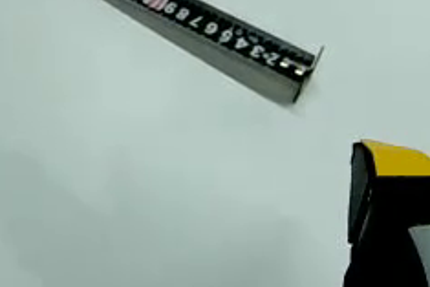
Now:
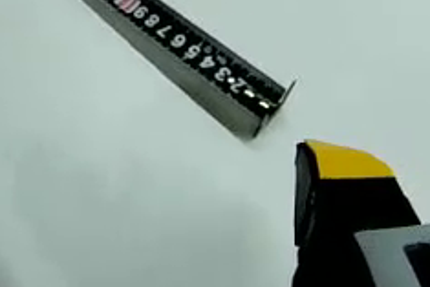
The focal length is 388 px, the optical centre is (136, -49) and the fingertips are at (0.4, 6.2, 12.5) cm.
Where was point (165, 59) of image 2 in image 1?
[201, 46]
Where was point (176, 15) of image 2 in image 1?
[205, 6]
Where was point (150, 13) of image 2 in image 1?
[180, 8]
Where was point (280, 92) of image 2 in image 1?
[311, 59]
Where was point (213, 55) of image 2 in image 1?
[245, 36]
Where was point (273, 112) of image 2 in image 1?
[308, 77]
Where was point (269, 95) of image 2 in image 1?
[302, 62]
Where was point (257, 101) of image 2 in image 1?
[292, 70]
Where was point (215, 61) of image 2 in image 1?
[247, 41]
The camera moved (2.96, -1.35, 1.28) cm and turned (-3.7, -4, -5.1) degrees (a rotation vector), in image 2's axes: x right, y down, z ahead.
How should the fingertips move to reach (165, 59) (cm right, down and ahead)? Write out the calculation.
Same point in image 1: (201, 46)
Lens distortion: small
With the camera's turn undone = (201, 46) rotated by (3.7, 4, 5.1) degrees = (220, 27)
Shift in x = 220 - 165 = 55 px
Pixels from centre = 220 - 136 = 84 px
Depth = (focal length * move right - pixels from centre * move ahead) / shift = (388 * 2.96 - 84 * 1.28) / 55 = (1148.48 - 107.52) / 55 = 1040.96 / 55 = 18.9 cm
Right of the camera ≈ 1.5 cm
Down from the camera ≈ 5.4 cm
From the fingertips = (right, down, depth) - fingertips = (1.5, 5.4, 18.9) - (0.4, 6.2, 12.5) = (1.1, -0.8, 6.4) cm
Is that point where the fingertips would close? no
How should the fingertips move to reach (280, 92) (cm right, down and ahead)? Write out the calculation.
Same point in image 1: (311, 59)
Lens distortion: noticeable, but triangulation still works here
With the camera's turn undone = (311, 59) rotated by (3.7, 4, 5.1) degrees = (332, 52)
Shift in x = 332 - 280 = 52 px
Pixels from centre = 332 - 136 = 196 px
Depth = (focal length * move right - pixels from centre * move ahead) / shift = (388 * 2.96 - 196 * 1.28) / 52 = (1148.48 - 250.88) / 52 = 897.6 / 52 = 17.3 cm
Right of the camera ≈ 7.1 cm
Down from the camera ≈ 7.0 cm
From the fingertips = (right, down, depth) - fingertips = (7.1, 7.0, 17.3) - (0.4, 6.2, 12.5) = (6.7, 0.8, 4.8) cm
Is that point where the fingertips would close? no
